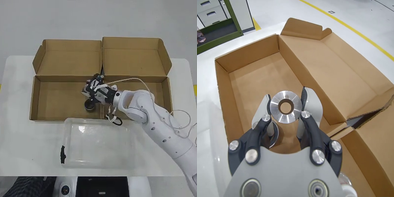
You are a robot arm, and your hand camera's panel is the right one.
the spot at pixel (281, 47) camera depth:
29.7 cm.
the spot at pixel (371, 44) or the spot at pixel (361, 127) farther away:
The spot at pixel (371, 44).
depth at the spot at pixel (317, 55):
26.9 cm.
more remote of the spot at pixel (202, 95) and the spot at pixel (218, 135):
The spot at pixel (202, 95).
